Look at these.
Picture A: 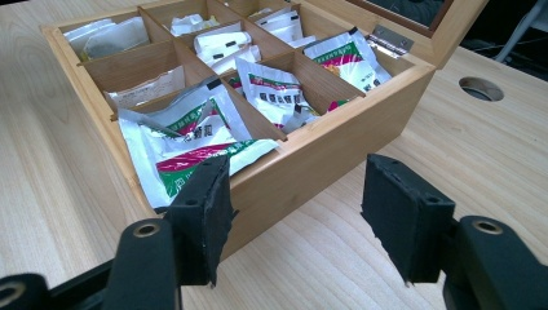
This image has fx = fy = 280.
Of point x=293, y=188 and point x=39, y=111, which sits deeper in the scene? point x=39, y=111
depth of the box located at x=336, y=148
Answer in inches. 7.4 inches
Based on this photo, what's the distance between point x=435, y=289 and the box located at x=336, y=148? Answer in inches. 4.4 inches
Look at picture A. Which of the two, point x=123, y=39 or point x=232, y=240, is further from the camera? point x=123, y=39
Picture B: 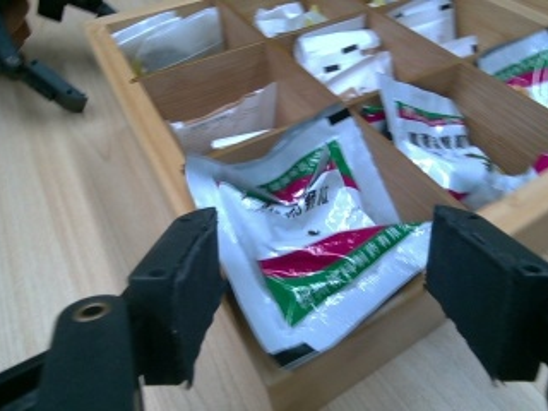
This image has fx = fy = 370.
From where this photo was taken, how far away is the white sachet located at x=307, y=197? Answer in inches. 5.5 inches
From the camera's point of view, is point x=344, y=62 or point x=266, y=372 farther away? point x=344, y=62
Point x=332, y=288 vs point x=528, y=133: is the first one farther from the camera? no
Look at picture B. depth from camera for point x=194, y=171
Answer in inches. 5.1 inches
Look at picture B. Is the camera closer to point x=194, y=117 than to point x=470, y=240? no
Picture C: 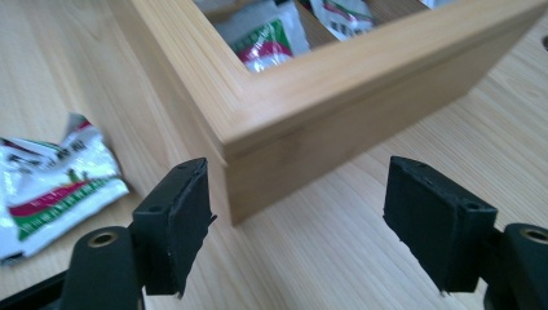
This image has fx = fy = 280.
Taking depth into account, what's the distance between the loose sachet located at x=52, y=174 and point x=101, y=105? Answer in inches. 2.4 inches
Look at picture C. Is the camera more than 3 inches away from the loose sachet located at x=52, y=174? yes
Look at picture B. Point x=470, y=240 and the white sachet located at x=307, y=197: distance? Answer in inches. 2.8 inches
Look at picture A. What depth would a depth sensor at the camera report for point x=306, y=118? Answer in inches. 6.8 inches
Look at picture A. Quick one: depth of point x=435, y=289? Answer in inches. 7.1 inches
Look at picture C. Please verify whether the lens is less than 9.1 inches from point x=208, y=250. yes
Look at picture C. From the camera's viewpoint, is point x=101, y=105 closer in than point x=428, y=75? no
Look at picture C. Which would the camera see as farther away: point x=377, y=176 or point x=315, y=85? point x=377, y=176
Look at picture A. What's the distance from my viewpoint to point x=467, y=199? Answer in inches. 9.0 inches
